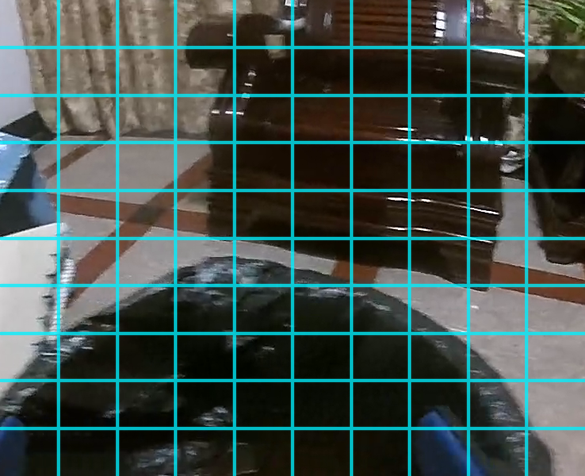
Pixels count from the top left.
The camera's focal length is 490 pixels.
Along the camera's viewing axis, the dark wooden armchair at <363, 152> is 1141 millimeters out.
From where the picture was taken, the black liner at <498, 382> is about 263 millimeters away.
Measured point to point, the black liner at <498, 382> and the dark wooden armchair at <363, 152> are 924 millimeters apart.
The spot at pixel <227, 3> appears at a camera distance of 1899 millimeters.
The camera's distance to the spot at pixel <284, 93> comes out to 1439 millimeters.
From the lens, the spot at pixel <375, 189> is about 1177 millimeters away.
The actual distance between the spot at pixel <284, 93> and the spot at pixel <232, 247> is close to 495 millimeters.
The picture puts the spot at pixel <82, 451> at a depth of 299 millimeters.
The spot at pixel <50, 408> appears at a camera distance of 282 millimeters.
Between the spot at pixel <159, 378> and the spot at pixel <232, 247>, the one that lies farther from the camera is the spot at pixel <232, 247>.
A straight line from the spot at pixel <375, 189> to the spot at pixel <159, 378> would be 911 millimeters long.
